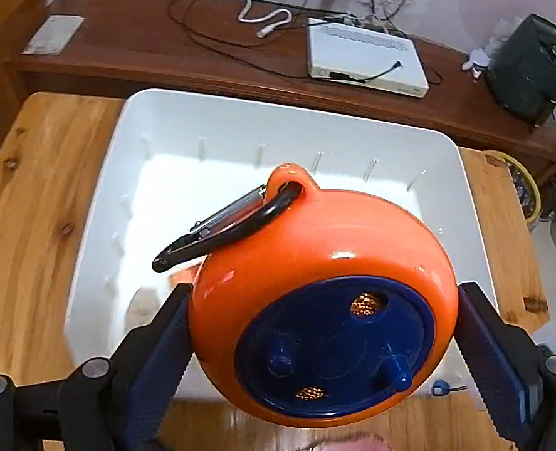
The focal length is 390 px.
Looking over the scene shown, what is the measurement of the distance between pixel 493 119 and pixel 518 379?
1126 millimetres

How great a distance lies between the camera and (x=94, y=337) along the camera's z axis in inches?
9.86

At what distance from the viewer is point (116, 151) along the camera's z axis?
28.4 centimetres

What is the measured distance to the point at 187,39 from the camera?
89.1 centimetres

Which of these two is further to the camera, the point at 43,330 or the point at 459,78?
the point at 459,78

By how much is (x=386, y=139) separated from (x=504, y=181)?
225 mm

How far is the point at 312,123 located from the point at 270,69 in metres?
0.621

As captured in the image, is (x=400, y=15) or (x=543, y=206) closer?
(x=400, y=15)

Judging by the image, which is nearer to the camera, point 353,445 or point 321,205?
point 321,205

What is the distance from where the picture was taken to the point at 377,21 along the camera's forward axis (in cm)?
105.3

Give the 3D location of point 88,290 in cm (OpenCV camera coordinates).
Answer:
(-13.2, 4.8, 24.3)

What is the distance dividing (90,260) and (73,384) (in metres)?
0.195

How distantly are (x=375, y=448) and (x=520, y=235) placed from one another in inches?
12.48

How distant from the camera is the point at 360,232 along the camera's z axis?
0.276 feet

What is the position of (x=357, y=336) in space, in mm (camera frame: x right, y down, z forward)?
(19, 28, 93)

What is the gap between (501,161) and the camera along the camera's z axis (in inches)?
18.44

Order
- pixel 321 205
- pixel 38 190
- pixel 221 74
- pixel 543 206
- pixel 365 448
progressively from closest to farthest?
pixel 321 205
pixel 365 448
pixel 38 190
pixel 221 74
pixel 543 206

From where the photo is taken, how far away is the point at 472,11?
0.973 metres

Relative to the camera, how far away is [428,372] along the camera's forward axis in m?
0.101

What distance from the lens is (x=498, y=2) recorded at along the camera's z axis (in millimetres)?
921

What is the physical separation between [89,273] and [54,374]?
109 millimetres

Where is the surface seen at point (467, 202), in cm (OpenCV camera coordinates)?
(16.9, -1.8, 31.3)

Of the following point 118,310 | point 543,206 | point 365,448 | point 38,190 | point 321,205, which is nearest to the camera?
point 321,205
